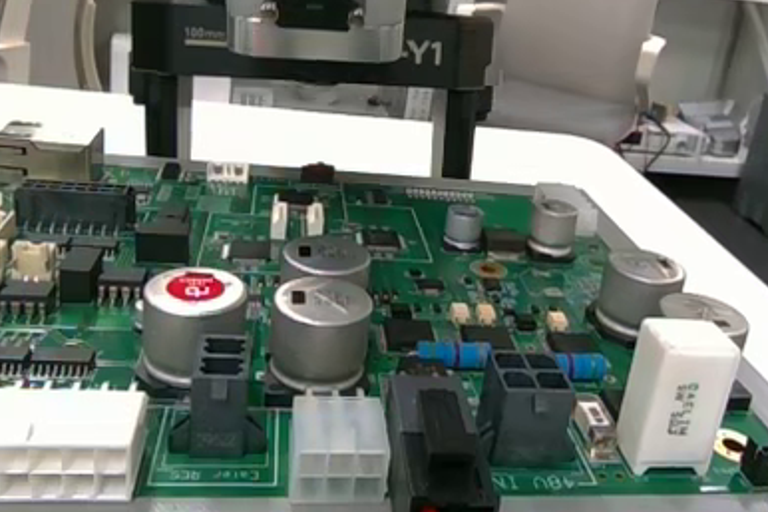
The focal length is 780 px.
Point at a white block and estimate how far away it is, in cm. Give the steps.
Location: (679, 393)
Edge pixels: (658, 470), (696, 319)
Size in the image = sqrt((696 - 658)^2 + (470 - 319)^2) = 156 px
Physical size: about 2.6 cm
Depth = focal length * physical size / size in the image = 780 * 2.6 / 156 = 13.0 cm
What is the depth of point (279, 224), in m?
0.20
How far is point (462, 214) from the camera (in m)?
0.21
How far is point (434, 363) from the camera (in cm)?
14.7
